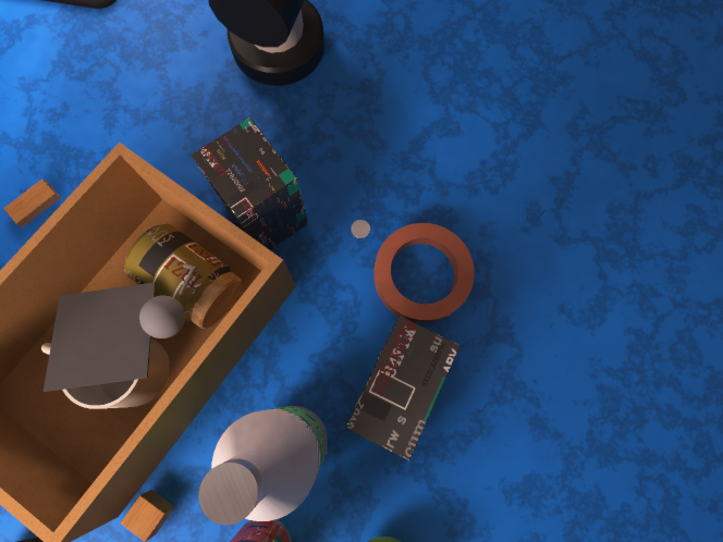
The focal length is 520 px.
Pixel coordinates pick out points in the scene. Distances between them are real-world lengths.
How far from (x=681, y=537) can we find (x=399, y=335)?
370mm

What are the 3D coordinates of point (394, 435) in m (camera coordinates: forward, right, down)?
(0.490, 0.031, 0.155)

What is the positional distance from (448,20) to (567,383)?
0.483 metres

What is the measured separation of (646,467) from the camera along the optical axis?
56.2 cm

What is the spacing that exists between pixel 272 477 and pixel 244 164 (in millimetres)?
289

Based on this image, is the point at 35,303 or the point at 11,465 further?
the point at 35,303

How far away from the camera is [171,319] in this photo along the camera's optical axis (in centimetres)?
47.3

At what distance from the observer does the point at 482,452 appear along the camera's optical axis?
0.562 metres

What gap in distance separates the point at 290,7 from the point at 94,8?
0.309m

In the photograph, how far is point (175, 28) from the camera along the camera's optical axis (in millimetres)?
677

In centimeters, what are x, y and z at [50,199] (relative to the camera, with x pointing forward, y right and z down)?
(60.9, -36.0, -8.2)

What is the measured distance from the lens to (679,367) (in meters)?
0.587

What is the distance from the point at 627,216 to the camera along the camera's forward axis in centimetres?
62.9

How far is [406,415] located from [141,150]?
0.442 m

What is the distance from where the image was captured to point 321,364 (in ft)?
1.906

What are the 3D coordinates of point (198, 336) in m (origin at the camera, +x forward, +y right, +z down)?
(0.582, -0.181, 0.073)

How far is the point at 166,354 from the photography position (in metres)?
0.574

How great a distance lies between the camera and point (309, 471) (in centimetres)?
37.1

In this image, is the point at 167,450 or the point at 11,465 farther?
the point at 167,450

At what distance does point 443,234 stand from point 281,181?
0.203 meters
